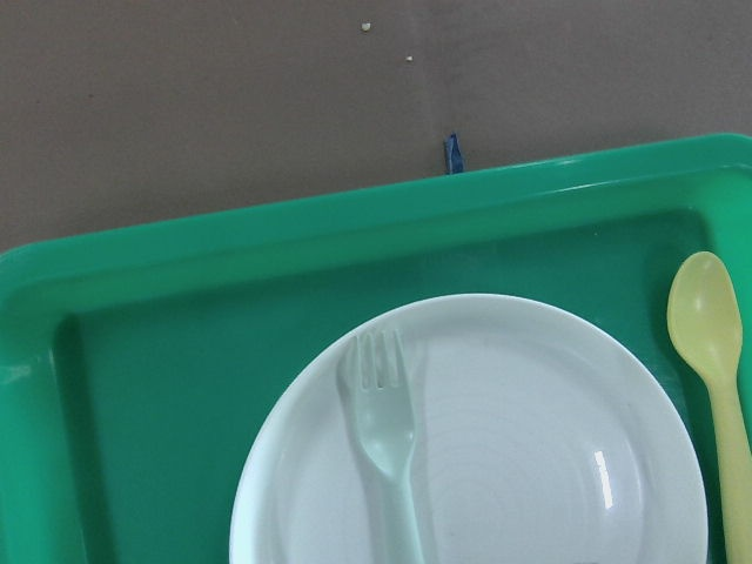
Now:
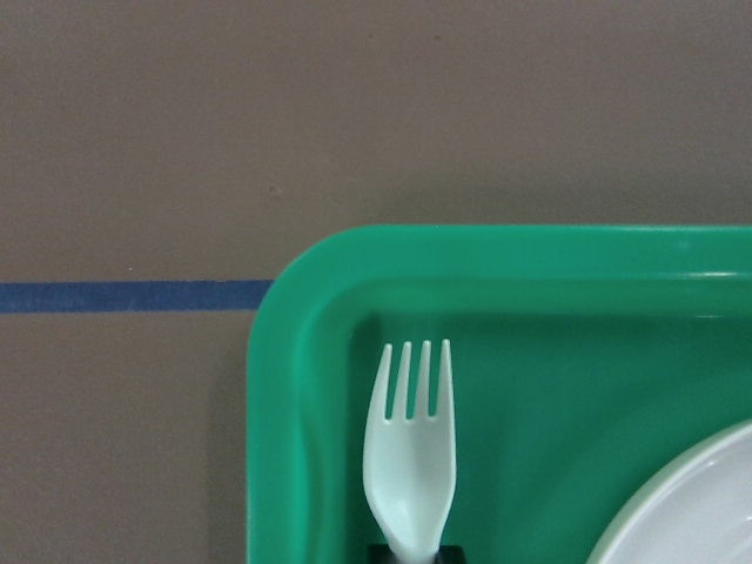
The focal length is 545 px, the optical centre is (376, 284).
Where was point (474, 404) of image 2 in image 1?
[167, 371]
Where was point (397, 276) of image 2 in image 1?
[49, 279]
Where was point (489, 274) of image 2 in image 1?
[119, 265]
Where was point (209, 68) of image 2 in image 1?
out of view
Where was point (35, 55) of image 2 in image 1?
out of view
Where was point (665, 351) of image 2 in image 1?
[307, 301]
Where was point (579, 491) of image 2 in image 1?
[262, 421]
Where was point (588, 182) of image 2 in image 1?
[228, 185]
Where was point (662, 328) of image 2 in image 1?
[301, 284]
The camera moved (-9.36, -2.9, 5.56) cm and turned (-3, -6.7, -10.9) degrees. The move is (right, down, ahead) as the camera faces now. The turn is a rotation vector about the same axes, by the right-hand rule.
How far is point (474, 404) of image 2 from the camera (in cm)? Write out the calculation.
In image 1: (167, 371)
Lens distortion: small
Corrected for the turn = (167, 371) rotated by (3, 6.7, 10.9) degrees = (228, 306)
Shift in x = 228 - 474 = -246 px
Pixels from centre = 228 - 376 = -148 px
Depth = (focal length × move right - pixels from centre × move ahead) / shift = (545 × (-9.36) - (-148) × 5.56) / (-246) = (-5101.2 - (-822.88)) / (-246) = -4278.32 / (-246) = 17.4 cm
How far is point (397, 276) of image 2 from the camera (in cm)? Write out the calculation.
In image 1: (49, 279)
Lens distortion: small
Corrected for the turn = (49, 279) rotated by (3, 6.7, 10.9) degrees = (138, 199)
Shift in x = 138 - 397 = -259 px
Pixels from centre = 138 - 376 = -238 px
Depth = (focal length × move right - pixels from centre × move ahead) / shift = (545 × (-9.36) - (-238) × 5.56) / (-259) = (-5101.2 - (-1323.28)) / (-259) = -3777.92 / (-259) = 14.6 cm
